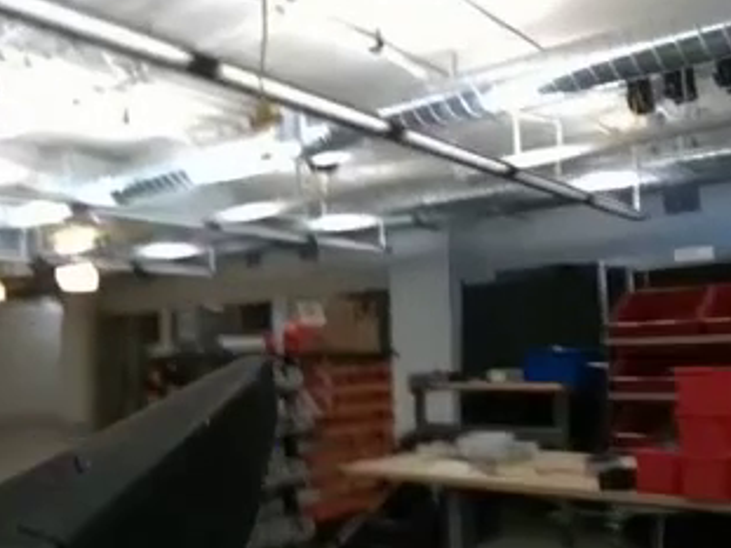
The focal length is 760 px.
The point at (682,391) from the point at (607,426), distance? Report lengths in m. Round it. Just the number.
Answer: 1.9
If you stretched a string from the point at (685,191) straight to the point at (5,309), how long would it be? Report lengths in m. Round it. Just the number.
Answer: 4.7
Figure out whether the point at (584,234) or the point at (682,391) is nearer the camera.
Answer: point at (682,391)
Depth reading at the point at (685,191)? Report lengths in m. Round it. Just the number.
Answer: 5.2
Which is farther from the spot the photo was taken from, the point at (5,309) or the point at (607,426)?
Answer: point at (5,309)
